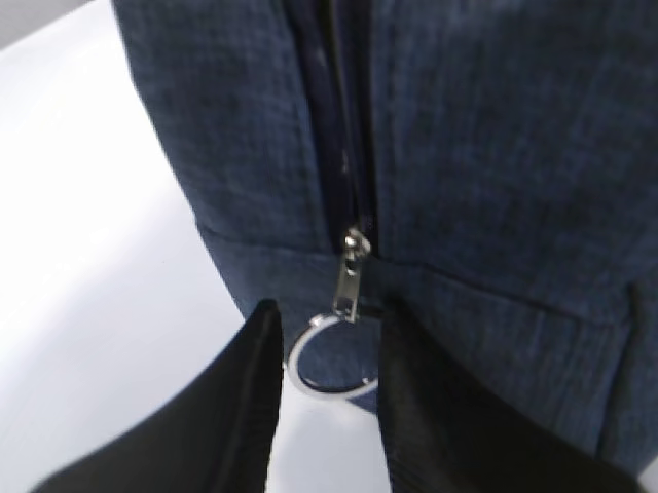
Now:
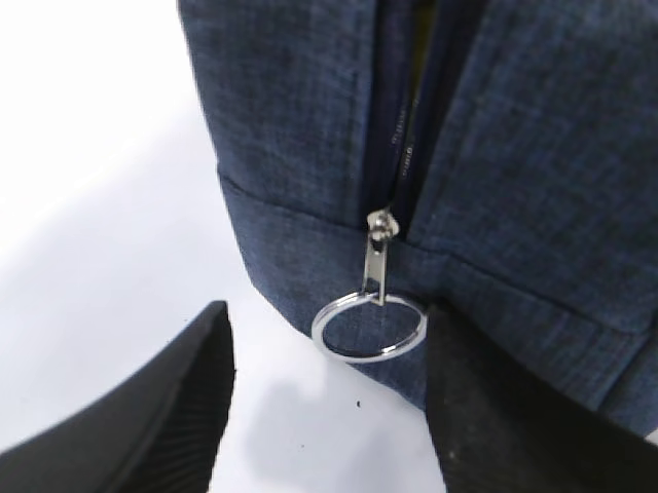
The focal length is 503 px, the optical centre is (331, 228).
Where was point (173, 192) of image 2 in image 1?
[180, 263]
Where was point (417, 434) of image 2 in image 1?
hidden
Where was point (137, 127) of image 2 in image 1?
[143, 208]
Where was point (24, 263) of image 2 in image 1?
[42, 351]
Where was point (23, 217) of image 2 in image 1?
[40, 307]
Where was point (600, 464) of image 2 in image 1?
on the gripper
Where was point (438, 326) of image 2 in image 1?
on the gripper
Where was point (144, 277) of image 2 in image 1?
[157, 349]
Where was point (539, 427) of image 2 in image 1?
on the gripper
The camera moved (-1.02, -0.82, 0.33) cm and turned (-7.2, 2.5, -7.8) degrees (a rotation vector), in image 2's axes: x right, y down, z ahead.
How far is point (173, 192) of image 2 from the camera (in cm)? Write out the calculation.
Same point in image 1: (180, 263)
Lens distortion: small
With the camera's turn undone = (180, 263) rotated by (7.2, -2.5, 7.8) degrees = (156, 177)
Parallax in x = 156 - 173 = -17 px
Pixels from centre = 156 - 331 = -175 px
Depth = (focal length * move right - pixels from centre * move ahead) / parallax = (503 * (-1.02) - (-175) * 0.33) / (-17) = (-513.06 - (-57.75)) / (-17) = -455.31 / (-17) = 26.8 cm
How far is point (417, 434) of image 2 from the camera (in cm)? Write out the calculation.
Same point in image 1: hidden, so can't triangulate
Estimated depth ~ 17.7 cm
